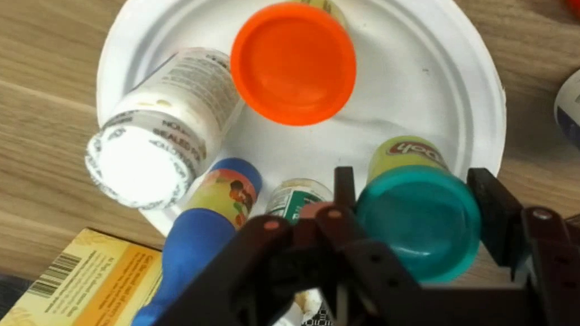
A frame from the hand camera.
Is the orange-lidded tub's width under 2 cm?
no
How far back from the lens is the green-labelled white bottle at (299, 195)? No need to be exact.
Approximately 24 cm.
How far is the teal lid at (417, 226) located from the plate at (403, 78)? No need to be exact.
That's roughly 9 cm.
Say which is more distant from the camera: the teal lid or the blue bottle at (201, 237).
Looks like the blue bottle.
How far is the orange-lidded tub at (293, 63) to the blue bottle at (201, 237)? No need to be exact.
9 cm
